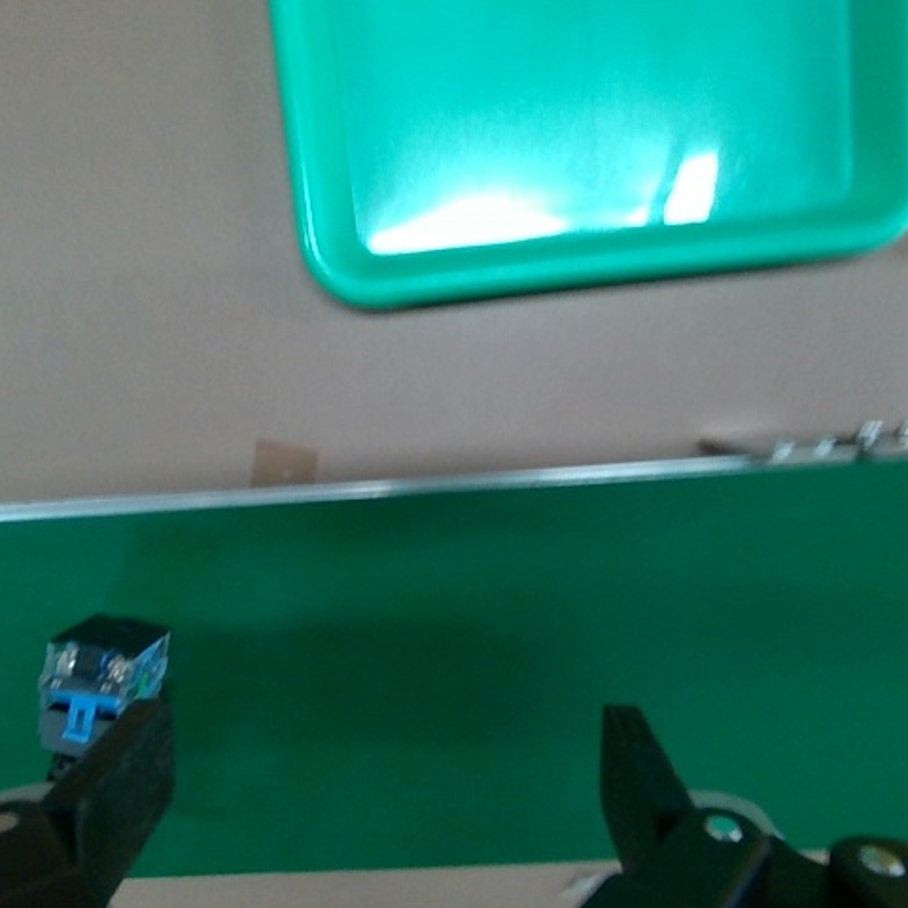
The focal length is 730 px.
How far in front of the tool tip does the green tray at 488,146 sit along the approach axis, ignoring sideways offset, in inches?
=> 6.6 inches
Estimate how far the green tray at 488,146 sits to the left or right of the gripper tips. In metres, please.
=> right: 0.032 metres
